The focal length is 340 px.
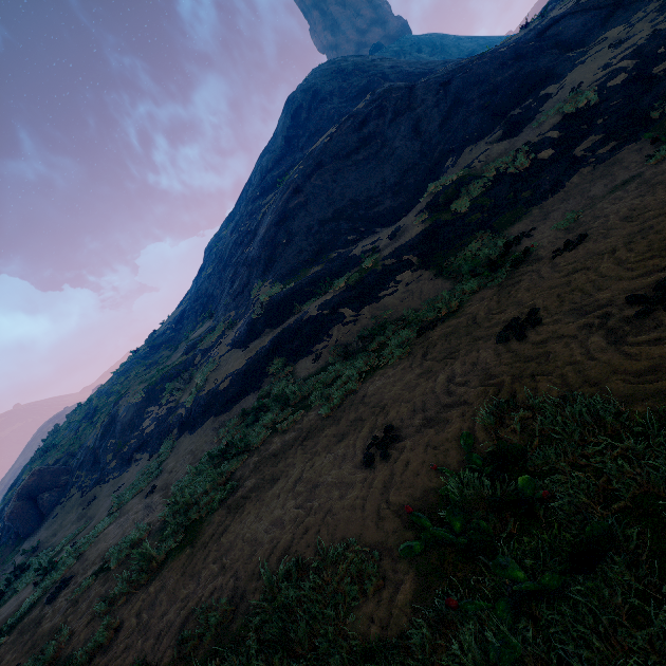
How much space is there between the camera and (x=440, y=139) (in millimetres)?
17954

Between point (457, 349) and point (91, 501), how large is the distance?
763 inches

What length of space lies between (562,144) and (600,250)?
7.91 metres

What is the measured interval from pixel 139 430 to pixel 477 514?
20633mm

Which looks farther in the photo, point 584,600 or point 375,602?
point 375,602

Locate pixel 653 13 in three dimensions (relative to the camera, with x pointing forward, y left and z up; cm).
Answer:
(1236, -1174, 1172)

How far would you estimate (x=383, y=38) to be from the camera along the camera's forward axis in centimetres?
7236

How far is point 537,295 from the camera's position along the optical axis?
544 cm

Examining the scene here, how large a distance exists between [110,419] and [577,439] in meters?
26.0

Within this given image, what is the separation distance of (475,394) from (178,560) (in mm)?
5261

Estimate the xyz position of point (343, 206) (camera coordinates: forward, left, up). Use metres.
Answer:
(19.18, -0.55, 7.18)

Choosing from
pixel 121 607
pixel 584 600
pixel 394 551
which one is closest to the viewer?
pixel 584 600

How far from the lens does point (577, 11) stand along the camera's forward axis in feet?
51.1

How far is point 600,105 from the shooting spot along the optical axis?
1067 centimetres

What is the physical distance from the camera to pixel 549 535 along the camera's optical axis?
7.07 ft

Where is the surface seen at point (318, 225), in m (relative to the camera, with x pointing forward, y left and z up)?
(19.12, 0.82, 6.08)

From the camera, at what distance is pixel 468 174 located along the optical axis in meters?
13.3

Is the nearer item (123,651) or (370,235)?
(123,651)

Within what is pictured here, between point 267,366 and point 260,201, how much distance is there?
952 inches

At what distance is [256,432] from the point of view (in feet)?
29.1

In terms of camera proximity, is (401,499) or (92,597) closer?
(401,499)

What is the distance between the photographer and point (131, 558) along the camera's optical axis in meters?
6.90

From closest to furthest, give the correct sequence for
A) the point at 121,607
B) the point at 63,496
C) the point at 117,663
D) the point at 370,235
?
1. the point at 117,663
2. the point at 121,607
3. the point at 370,235
4. the point at 63,496
